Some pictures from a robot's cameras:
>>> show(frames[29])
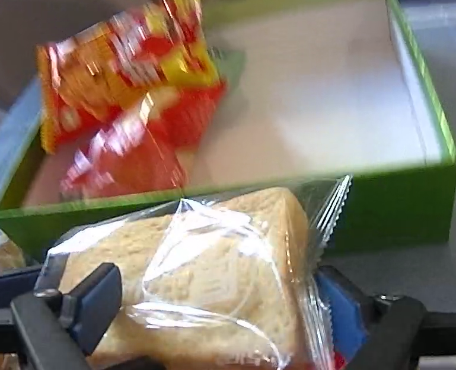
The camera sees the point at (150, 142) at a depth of two hundred forty-seven millimetres.
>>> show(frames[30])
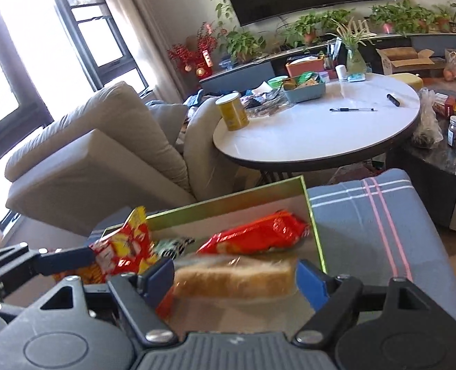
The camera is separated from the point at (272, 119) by eight hundred forty-seven millimetres.
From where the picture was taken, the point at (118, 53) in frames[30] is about one thousand nine hundred thirty-eight millimetres away.
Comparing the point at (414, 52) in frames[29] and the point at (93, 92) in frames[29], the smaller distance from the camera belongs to the point at (414, 52) in frames[29].
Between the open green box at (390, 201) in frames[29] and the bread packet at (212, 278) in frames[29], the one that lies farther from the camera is the open green box.
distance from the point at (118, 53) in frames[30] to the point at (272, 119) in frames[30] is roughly one thousand eight hundred forty-eight millimetres
